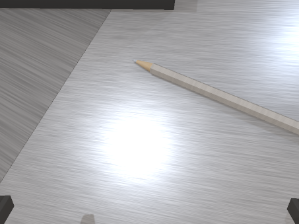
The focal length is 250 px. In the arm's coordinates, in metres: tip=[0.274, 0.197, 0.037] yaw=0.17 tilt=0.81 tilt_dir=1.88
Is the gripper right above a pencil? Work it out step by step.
Pencil: pixel (239, 103)
Where the gripper would land if lowered straight down: (163, 196)
Error right in the picture ~ 0.047 m
Error up in the picture ~ 0.053 m
Picture right, in the arm's axes = (cos(yaw), sin(yaw)) = (cos(0.17), sin(0.17)) = (0.986, 0.169)
Picture up, in the arm's axes = (-sin(yaw), cos(yaw)) = (-0.169, 0.986)
Move = error right * picture right + error up * picture up = 0.047 * (0.986, 0.169) + 0.053 * (-0.169, 0.986) = (0.037, 0.060) m
Goal = tip + move = (0.274, 0.197) + (0.037, 0.060) = (0.311, 0.257) m
Distance to move = sqrt(0.037**2 + 0.060**2) = 0.070 m
Lined up (within 0.02 m)? 0.070 >= 0.02, so no
